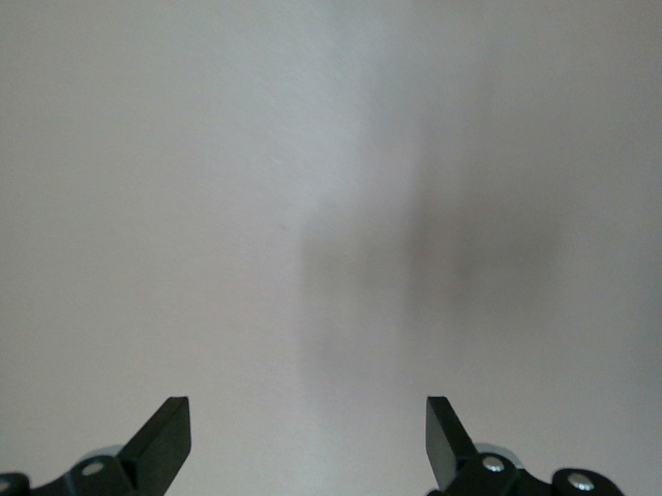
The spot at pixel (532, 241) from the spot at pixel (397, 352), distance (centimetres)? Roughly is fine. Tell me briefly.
Best guess: 12 centimeters.
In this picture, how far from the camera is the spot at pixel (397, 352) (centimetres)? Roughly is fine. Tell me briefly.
The depth is 29 centimeters.
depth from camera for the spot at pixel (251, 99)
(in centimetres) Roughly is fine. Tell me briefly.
Somewhere near 26 centimeters.
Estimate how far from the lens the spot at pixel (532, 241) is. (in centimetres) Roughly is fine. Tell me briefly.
26 centimeters.
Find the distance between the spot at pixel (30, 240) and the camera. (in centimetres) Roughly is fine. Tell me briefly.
I'd say 30 centimeters.
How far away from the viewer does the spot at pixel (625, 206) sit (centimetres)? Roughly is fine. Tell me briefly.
I'd say 25 centimeters.
